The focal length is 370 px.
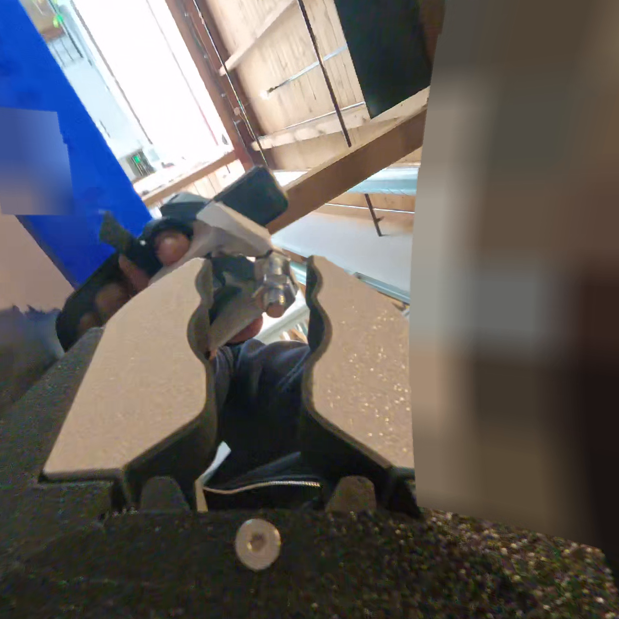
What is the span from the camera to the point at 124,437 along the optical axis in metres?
0.064

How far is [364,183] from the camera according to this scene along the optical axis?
3.276 meters

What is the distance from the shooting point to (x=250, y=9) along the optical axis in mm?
4510

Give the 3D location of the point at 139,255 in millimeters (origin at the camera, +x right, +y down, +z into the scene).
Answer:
(-103, -33, 210)

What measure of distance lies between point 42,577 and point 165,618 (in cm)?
1.6

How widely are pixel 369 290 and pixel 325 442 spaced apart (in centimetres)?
5.0

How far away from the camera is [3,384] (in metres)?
0.153

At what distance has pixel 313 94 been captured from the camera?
4.485 meters

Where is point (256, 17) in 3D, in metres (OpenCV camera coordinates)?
(-0.687, -3.731, 4.485)

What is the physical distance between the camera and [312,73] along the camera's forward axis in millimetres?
4292

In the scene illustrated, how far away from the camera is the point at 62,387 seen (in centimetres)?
7.1

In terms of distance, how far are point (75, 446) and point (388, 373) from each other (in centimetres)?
6.3

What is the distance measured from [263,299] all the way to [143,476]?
0.102 m

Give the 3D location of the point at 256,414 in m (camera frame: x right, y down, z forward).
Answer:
(-0.064, 0.120, 0.430)

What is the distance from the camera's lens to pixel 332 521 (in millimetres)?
53

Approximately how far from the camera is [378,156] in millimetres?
2188
